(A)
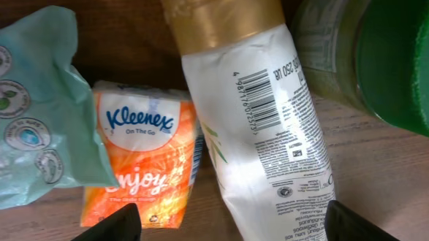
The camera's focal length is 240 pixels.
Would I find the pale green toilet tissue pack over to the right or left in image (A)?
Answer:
Left.
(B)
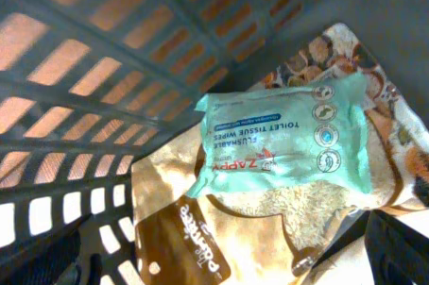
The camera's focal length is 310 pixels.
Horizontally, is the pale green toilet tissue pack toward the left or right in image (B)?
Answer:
Right.
